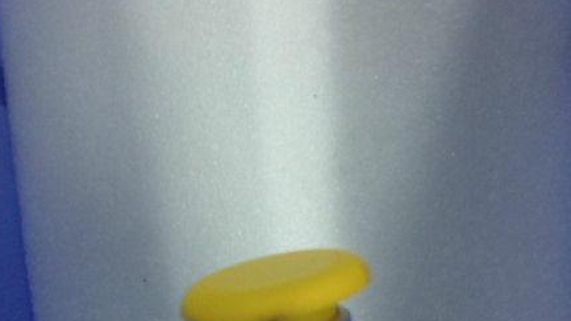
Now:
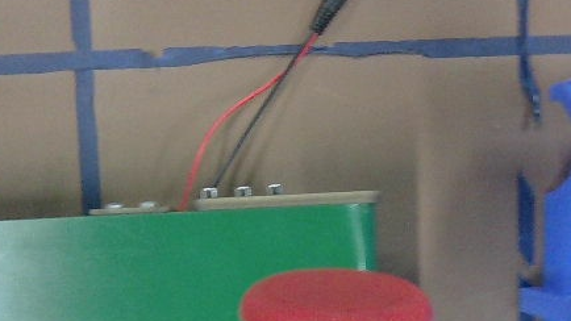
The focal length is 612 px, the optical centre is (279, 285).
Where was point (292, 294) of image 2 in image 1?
moved
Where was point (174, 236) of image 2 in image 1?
out of view
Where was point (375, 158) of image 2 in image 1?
out of view
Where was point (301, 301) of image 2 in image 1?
moved
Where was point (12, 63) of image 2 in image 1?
out of view
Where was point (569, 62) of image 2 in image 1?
out of view
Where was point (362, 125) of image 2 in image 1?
out of view
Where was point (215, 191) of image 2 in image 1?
out of view
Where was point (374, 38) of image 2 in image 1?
out of view
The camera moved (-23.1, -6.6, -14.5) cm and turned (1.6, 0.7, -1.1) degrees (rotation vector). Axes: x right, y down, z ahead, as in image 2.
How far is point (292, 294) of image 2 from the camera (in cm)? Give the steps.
Same point in image 1: it moved, so can't triangulate
Depth ≈ 14.1 cm
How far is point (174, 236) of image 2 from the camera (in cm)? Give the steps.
Same point in image 1: out of view, so can't triangulate
Depth ≈ 26.0 cm
